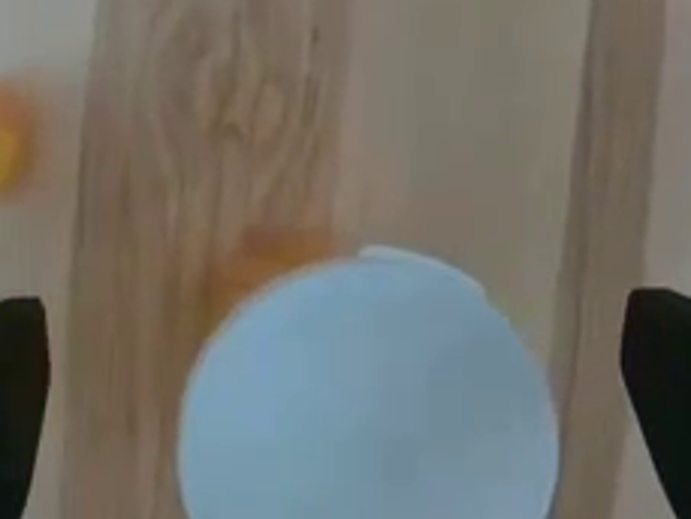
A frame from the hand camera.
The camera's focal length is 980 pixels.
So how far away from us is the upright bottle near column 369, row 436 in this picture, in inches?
4.7 in
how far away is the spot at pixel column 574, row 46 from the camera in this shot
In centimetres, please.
18.6 cm
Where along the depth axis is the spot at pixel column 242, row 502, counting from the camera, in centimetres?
11.6 cm
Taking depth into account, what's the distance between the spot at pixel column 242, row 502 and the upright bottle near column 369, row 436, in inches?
0.7 in
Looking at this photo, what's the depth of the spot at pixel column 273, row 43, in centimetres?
17.6 cm
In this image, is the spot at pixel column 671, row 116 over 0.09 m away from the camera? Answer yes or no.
Yes
